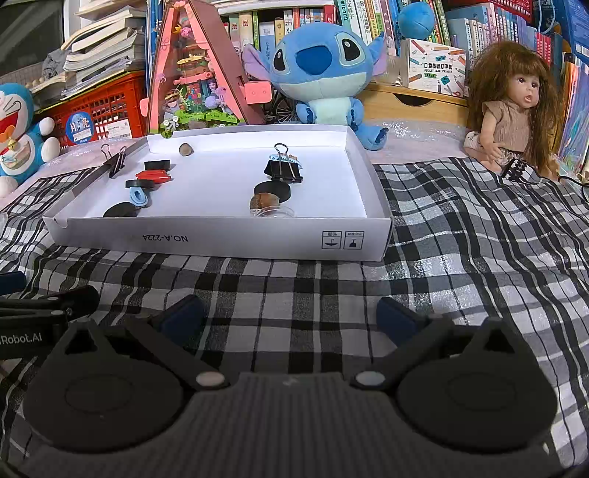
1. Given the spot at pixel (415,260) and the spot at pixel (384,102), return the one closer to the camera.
The spot at pixel (415,260) is in front.
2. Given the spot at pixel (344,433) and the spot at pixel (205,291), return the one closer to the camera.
The spot at pixel (344,433) is in front.
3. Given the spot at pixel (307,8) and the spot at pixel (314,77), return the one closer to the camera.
The spot at pixel (314,77) is in front.
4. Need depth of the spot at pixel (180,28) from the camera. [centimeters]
It's 28.3cm away.
